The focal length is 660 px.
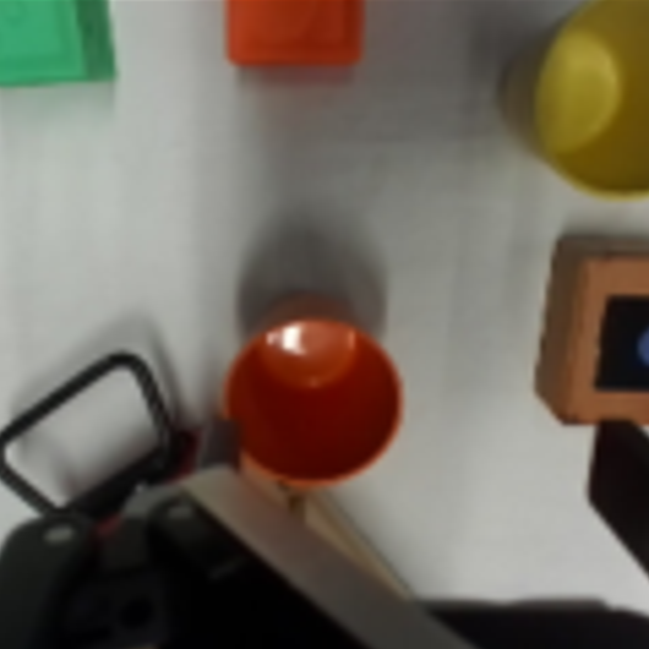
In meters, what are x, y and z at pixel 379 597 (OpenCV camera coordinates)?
(0.007, 0.034, 0.081)

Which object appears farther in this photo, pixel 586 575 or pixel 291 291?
pixel 586 575

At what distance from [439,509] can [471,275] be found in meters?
0.140

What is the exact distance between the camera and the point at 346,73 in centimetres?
31.6

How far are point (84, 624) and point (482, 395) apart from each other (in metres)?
0.296

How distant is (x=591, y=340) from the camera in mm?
321

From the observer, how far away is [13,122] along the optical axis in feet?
1.037

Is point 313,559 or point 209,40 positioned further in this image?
point 209,40

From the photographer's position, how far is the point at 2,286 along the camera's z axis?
338mm

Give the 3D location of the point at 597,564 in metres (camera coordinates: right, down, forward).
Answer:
(0.163, 0.144, 0.401)

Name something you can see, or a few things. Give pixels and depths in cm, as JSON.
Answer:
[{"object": "green cube", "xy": [29, 35], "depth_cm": 26.2}, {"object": "yellow cup", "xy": [635, 89], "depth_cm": 31.5}, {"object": "red-orange cube", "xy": [297, 29], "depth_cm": 26.6}, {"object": "orange-red cup", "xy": [313, 400], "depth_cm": 34.7}]

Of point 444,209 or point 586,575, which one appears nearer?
point 444,209

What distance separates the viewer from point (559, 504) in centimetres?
38.8

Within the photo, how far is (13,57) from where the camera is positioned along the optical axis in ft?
0.864

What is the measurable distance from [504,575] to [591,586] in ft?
0.177

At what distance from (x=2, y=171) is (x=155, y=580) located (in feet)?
0.931

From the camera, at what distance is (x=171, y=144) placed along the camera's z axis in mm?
322

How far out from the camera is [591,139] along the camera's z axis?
0.327 meters
